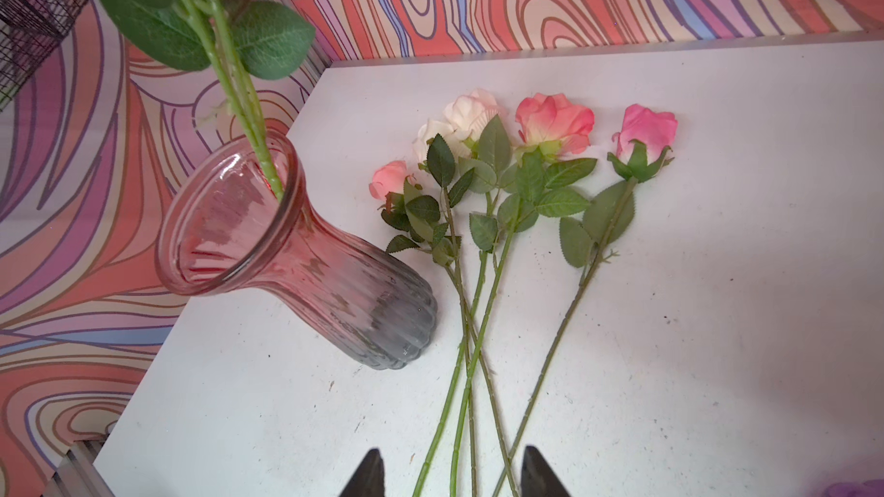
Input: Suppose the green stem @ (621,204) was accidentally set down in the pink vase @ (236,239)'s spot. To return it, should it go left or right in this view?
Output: right
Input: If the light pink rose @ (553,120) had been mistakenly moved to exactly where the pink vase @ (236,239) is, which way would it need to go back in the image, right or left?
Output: right
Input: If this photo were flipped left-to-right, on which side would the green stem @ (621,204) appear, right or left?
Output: left
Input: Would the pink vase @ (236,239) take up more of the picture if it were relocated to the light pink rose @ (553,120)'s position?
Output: no
